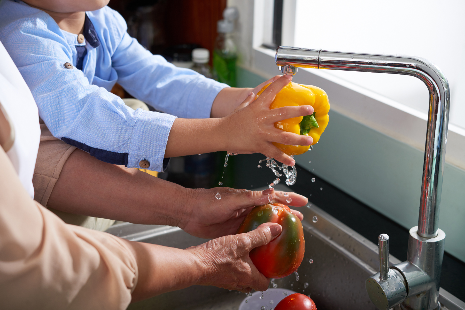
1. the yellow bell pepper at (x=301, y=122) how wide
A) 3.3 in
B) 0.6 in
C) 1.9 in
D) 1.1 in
A)
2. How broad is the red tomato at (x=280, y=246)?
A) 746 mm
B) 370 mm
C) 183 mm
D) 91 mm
D)
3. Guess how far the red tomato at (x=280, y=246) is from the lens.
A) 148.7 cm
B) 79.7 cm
B)
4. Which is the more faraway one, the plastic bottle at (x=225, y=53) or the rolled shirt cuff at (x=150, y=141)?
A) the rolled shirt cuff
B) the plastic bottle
B)
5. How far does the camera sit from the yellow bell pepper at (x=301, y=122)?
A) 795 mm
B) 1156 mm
A)
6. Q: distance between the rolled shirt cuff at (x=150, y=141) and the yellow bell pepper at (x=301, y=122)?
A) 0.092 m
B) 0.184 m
B)
